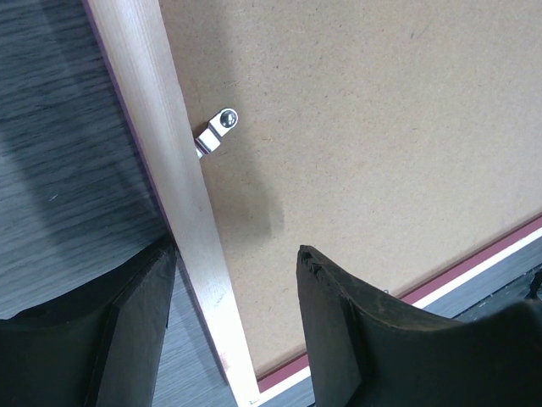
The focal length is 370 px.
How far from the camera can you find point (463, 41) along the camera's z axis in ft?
0.54

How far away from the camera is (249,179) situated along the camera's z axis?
0.481 ft

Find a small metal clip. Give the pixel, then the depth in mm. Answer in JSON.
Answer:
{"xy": [218, 132], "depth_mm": 126}

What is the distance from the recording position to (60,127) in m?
0.10

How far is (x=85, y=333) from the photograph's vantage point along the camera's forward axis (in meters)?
0.06

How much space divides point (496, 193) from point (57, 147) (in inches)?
10.78

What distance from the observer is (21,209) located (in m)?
0.11

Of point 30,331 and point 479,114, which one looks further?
point 479,114

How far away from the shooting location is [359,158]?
0.573 feet

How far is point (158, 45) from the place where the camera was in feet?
0.32

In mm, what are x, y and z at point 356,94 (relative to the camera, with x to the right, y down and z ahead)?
(34, -44, 151)

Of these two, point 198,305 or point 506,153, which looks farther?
point 506,153

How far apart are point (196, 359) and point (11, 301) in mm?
109

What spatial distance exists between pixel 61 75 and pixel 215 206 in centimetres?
7.1

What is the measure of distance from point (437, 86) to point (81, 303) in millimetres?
169

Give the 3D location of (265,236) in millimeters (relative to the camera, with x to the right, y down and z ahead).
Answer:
(-3, 15, 170)

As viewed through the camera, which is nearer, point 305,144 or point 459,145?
point 305,144

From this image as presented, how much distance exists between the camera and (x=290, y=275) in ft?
0.65
